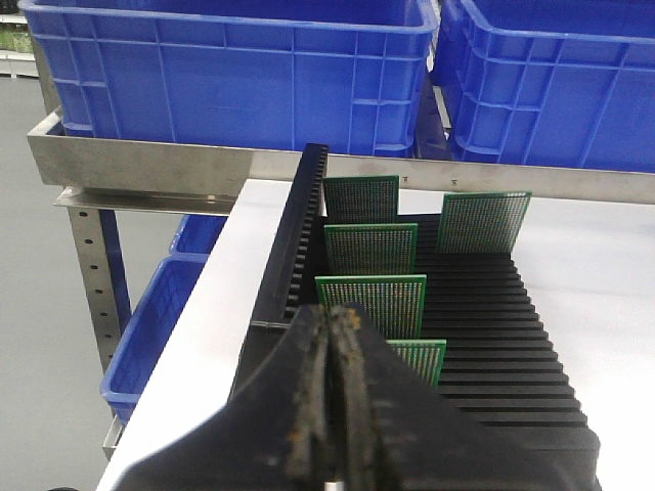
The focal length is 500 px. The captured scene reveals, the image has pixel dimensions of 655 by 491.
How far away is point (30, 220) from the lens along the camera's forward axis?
77.02 inches

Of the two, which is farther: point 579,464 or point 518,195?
point 518,195

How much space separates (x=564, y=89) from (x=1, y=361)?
1457 mm

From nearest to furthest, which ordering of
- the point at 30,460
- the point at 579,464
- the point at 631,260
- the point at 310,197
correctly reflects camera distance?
the point at 579,464, the point at 310,197, the point at 631,260, the point at 30,460

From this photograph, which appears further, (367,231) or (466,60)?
(466,60)

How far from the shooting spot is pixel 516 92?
20.83 inches

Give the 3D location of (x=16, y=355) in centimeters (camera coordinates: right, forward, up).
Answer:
(-83.1, 134.9, -35.4)

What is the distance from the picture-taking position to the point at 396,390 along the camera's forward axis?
0.262 feet

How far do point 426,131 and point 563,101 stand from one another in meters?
0.16

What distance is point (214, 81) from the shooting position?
0.54 m

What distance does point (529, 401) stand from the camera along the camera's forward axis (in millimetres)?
277

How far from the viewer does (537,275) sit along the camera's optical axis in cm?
44.7

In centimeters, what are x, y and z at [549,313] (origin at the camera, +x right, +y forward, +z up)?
(17.5, 40.1, -7.2)

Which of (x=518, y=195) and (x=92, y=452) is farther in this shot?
(x=92, y=452)

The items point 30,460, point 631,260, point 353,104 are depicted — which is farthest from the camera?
point 30,460

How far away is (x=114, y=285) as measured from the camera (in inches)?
33.78

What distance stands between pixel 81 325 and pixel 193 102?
1.14m

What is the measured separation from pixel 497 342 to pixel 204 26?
1.316 ft

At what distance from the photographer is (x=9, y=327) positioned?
1.44 m

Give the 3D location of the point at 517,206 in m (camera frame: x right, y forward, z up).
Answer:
(0.138, 0.368, 0.012)

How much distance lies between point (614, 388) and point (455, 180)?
0.30 metres

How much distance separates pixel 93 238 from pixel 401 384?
813 mm

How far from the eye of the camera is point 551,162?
58.1 centimetres
